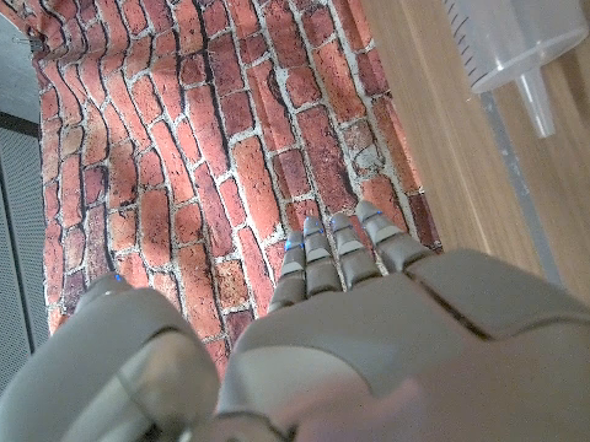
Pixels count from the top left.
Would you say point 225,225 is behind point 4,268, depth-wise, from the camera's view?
no
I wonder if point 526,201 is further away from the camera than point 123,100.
no
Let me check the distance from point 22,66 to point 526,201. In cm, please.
175.4 centimeters
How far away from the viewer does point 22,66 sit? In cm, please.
113.4 centimeters
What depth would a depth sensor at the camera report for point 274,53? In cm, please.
58.2 centimeters
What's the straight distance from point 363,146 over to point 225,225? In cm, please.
31.0 centimeters
